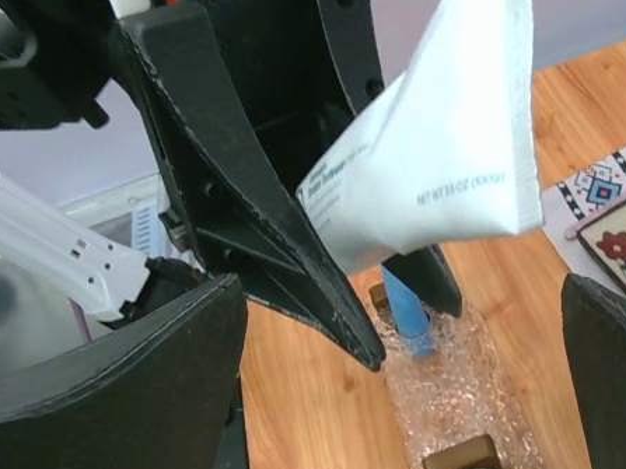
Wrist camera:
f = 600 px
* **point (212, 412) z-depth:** 13 centimetres.
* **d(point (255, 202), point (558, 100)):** 68 centimetres.
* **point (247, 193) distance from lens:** 18 centimetres.
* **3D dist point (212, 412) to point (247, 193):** 7 centimetres.
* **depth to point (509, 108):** 8 centimetres.
